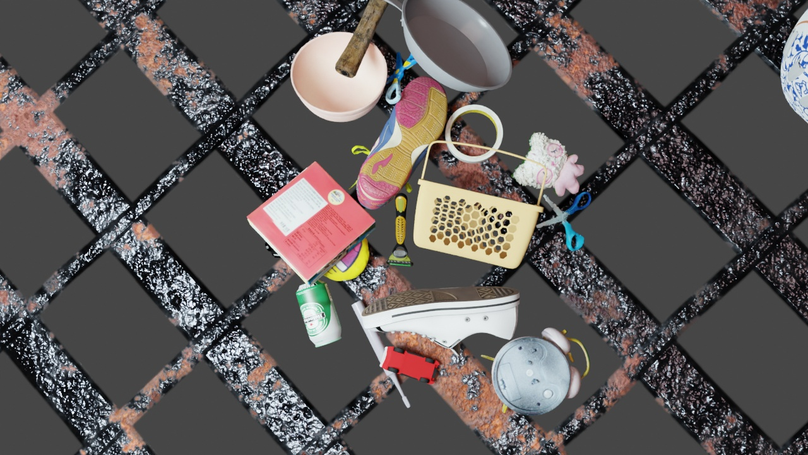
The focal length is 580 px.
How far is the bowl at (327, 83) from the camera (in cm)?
93.1
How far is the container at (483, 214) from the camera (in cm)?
88.6
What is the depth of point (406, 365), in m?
0.910
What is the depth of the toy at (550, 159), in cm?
92.9
